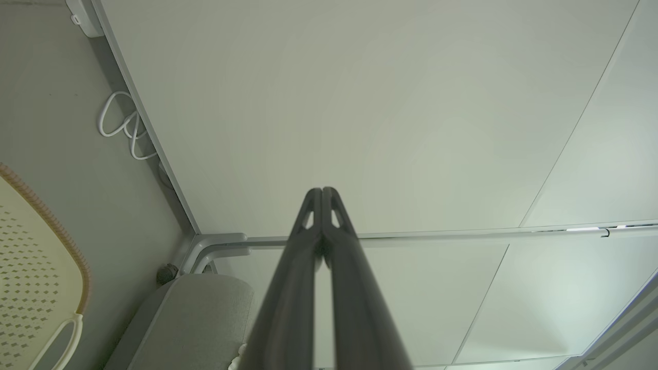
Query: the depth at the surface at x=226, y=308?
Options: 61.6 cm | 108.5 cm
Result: 61.6 cm
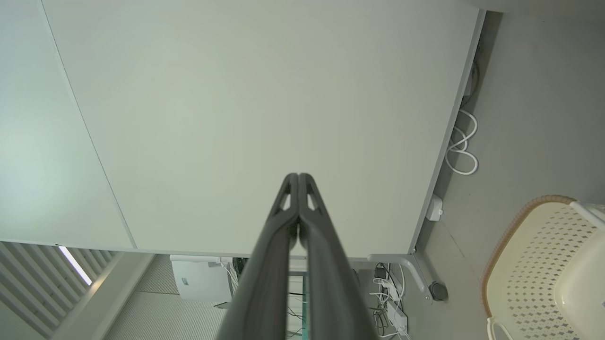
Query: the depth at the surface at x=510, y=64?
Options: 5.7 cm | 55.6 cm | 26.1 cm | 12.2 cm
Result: 55.6 cm
